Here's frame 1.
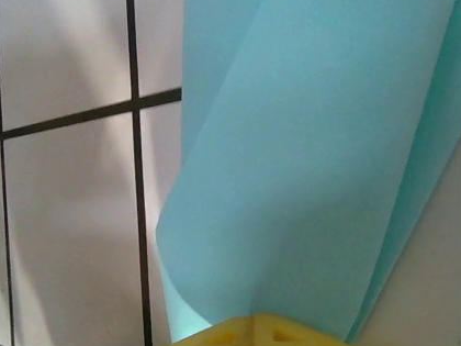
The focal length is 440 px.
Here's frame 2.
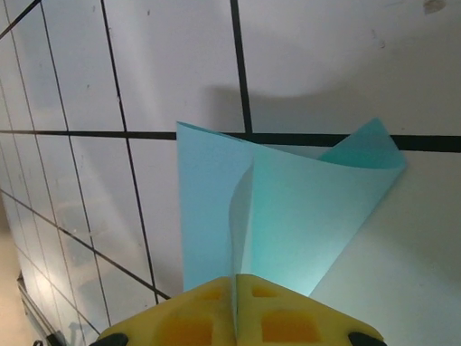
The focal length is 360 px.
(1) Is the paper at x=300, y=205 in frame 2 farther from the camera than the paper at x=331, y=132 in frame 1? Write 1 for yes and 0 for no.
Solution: 1
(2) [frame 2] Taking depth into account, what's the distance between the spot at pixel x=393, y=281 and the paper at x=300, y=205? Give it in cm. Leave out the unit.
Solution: 3.6
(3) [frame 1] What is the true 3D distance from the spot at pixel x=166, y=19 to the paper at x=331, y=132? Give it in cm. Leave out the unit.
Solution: 6.8
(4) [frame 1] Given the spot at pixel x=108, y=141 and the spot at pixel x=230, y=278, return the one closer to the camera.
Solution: spot at pixel x=230, y=278
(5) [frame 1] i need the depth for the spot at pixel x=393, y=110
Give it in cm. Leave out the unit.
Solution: 7.3
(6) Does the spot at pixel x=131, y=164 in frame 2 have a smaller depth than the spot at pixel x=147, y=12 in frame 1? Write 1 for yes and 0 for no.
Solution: 0
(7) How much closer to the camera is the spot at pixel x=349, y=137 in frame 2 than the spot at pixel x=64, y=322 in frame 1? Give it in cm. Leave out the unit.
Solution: 6.3
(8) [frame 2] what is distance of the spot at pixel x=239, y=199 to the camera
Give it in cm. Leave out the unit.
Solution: 14.2
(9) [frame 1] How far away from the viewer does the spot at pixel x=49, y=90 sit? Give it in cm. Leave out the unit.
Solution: 16.7
